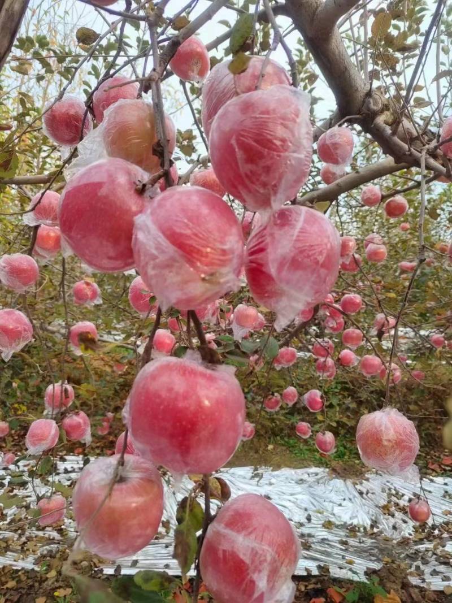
> Width of the wrinkled plastic wrapper @ <263, 146> greater than 100 millimetres?
no
> What's the actual width across the twig @ <151, 340>?
about 4 millimetres
> How far does the twig @ <151, 340> lie from the point of view of this shot?
about 476 millimetres
